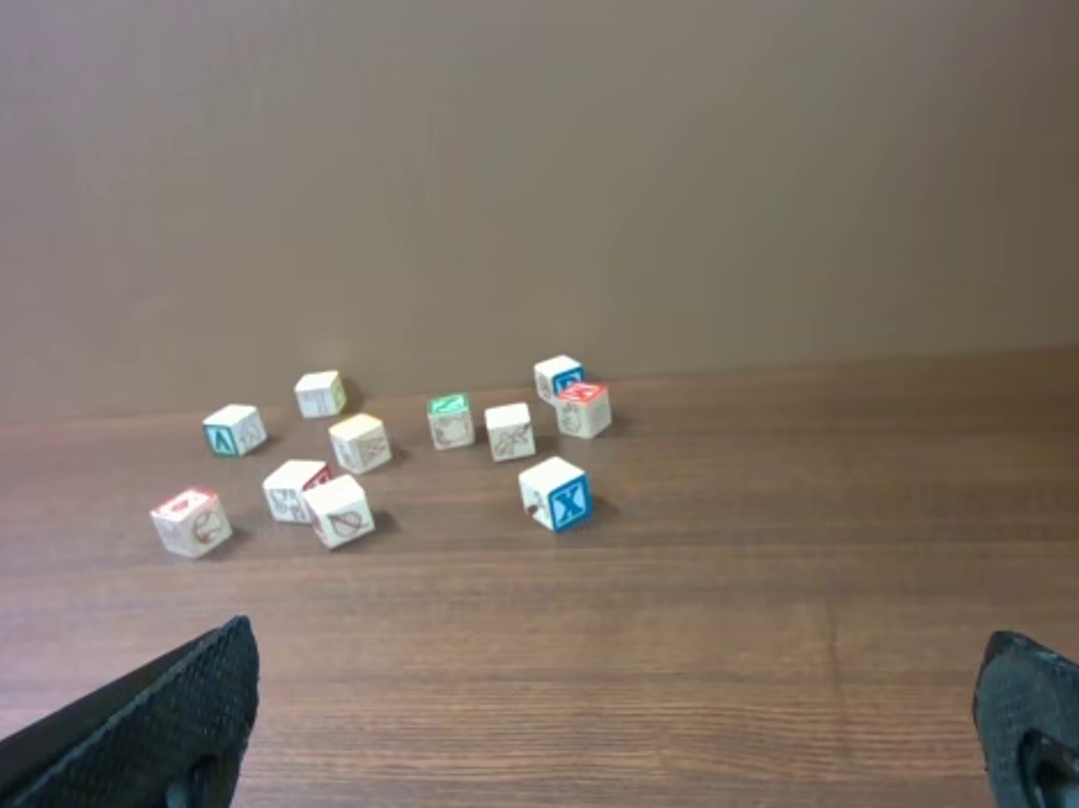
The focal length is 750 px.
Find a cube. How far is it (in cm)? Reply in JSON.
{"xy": [295, 476], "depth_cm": 48.7}
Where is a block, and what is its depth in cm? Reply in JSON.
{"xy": [556, 483], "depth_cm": 44.6}
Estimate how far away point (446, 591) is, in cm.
41.2
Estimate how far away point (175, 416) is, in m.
0.673
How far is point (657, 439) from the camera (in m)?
0.544
